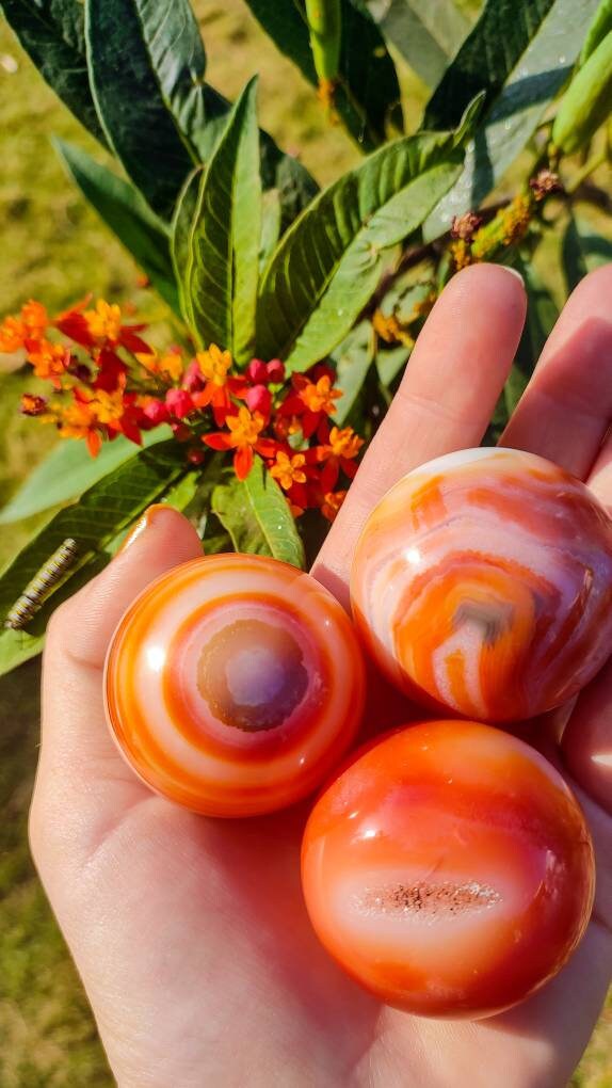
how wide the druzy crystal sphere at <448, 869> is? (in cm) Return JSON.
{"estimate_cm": 4.4}
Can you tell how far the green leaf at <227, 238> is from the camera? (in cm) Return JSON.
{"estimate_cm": 26.3}
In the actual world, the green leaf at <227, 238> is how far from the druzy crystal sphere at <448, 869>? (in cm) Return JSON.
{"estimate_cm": 12.7}
